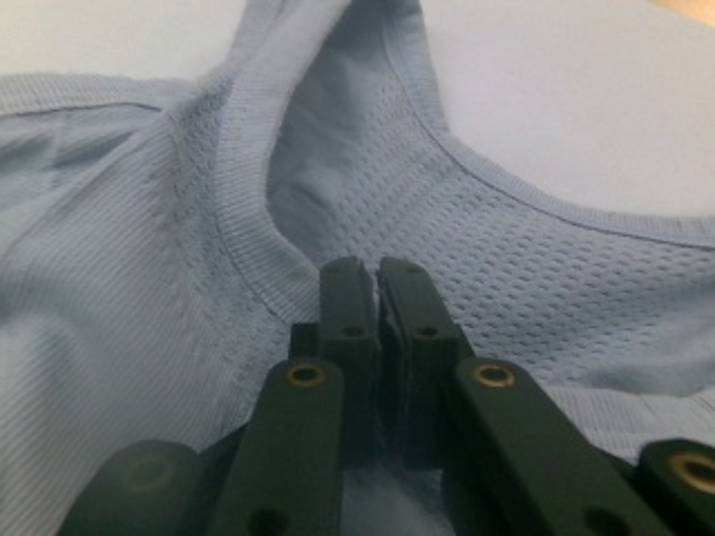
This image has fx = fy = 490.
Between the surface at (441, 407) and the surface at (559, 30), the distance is 165 mm.
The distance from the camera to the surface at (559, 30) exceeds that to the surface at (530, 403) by 118 mm.
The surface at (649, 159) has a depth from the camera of 154 mm.
